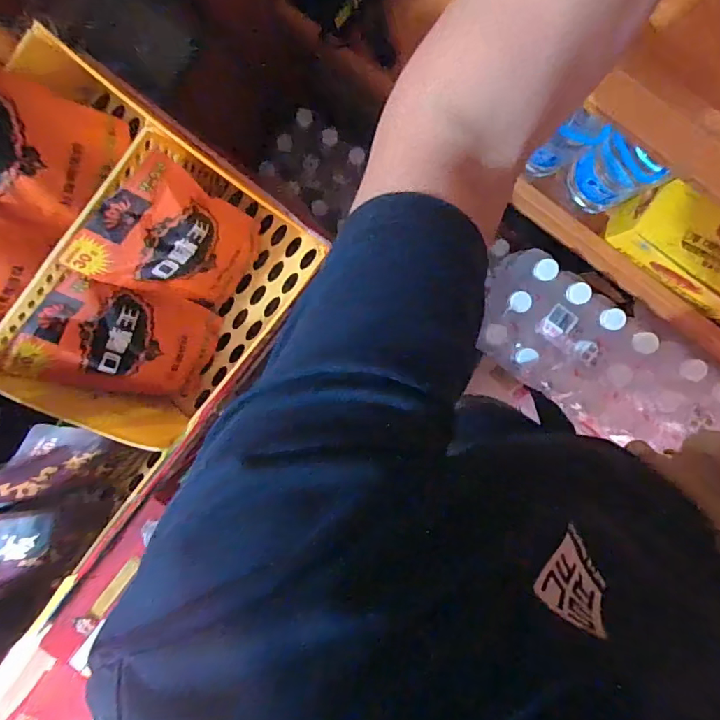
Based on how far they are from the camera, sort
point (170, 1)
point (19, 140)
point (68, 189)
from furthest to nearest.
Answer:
1. point (170, 1)
2. point (68, 189)
3. point (19, 140)

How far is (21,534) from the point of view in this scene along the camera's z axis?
595 mm

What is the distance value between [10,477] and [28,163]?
0.312m

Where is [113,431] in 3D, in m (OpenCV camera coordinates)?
(-0.289, 0.082, 0.590)

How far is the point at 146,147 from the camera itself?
45.0 cm

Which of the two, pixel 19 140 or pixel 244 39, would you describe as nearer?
pixel 19 140

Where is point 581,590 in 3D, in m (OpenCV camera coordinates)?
(0.097, 0.100, 0.224)

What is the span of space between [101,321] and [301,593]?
1.664 ft

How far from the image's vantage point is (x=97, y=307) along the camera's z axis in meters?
0.547

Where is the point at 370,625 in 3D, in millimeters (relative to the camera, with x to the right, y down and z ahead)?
(3, 80, 156)

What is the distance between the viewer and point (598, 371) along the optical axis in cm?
75.4

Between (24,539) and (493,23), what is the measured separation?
701mm

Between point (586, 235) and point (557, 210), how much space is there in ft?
0.188

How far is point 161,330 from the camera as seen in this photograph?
0.603m

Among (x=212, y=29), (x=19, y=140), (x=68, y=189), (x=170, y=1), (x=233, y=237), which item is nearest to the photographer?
(x=19, y=140)

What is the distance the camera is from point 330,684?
0.475 feet

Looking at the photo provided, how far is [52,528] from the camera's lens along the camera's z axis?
0.633 m

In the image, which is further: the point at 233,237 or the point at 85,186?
the point at 233,237

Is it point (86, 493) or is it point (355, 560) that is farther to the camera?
point (86, 493)

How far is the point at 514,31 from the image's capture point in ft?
0.673

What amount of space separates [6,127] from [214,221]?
0.639ft

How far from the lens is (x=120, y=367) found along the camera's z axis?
0.585m

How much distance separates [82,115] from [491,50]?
0.448 m
